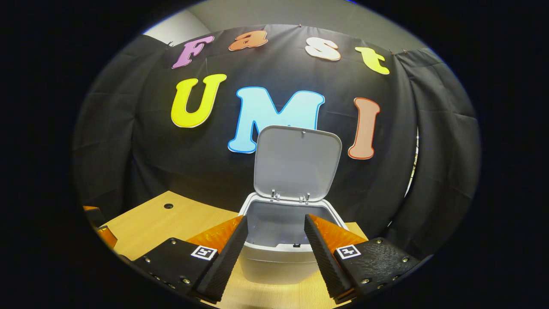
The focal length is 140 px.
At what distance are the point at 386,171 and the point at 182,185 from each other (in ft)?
3.473

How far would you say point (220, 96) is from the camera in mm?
489

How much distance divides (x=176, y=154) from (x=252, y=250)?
2.098 feet

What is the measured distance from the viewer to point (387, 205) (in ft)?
1.658

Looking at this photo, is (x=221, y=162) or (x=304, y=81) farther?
(x=221, y=162)

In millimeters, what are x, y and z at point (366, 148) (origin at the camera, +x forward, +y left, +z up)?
(491, -389, 50)

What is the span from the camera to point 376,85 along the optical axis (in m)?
0.428

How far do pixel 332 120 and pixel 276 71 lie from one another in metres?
0.325

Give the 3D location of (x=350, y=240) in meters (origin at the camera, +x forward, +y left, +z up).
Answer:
(0.079, -0.060, -0.075)

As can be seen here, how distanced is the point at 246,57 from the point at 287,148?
565 mm

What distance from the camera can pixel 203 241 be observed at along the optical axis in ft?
0.258

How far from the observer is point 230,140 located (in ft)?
1.686

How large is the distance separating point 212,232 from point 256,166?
0.211 m

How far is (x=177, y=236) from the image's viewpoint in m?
0.343

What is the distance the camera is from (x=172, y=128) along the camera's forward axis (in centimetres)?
53.0

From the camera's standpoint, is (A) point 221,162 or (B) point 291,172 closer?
(B) point 291,172

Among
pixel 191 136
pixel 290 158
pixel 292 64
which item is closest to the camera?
pixel 290 158

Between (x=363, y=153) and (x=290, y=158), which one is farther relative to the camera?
(x=363, y=153)

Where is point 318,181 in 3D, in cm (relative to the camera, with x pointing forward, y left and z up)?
(31.0, -10.1, -6.1)

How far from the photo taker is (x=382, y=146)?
48.7 cm

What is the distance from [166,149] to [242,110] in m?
0.489

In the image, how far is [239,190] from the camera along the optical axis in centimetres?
56.4

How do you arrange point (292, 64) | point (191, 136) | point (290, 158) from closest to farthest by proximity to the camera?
1. point (290, 158)
2. point (292, 64)
3. point (191, 136)
